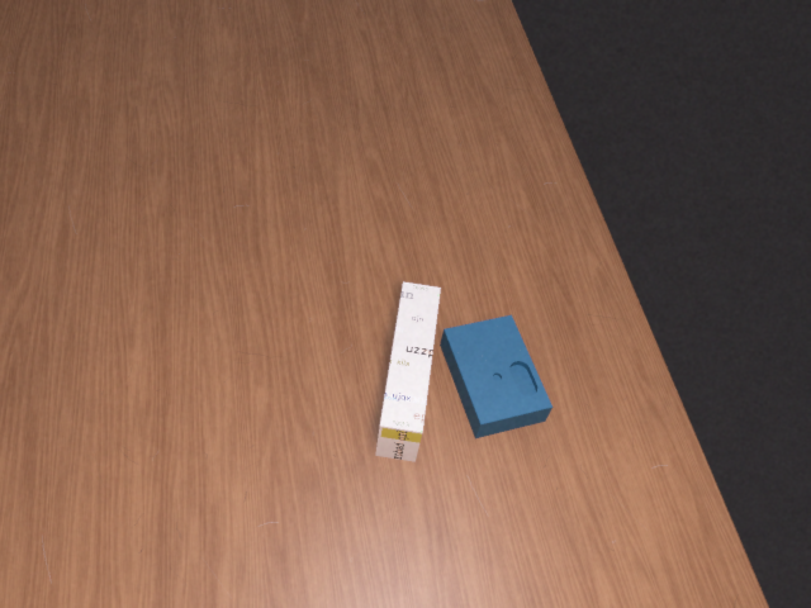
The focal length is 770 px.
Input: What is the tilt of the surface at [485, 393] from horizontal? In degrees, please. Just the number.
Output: 0
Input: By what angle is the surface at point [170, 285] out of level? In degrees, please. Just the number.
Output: 0
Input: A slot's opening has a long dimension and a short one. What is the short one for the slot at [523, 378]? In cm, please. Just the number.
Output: 2
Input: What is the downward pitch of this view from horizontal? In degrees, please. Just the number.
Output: 55
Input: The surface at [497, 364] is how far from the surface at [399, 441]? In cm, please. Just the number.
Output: 12
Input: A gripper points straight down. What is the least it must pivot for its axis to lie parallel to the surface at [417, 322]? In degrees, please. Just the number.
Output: 90
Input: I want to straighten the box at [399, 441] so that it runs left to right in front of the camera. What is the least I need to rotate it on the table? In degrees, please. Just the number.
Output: 83
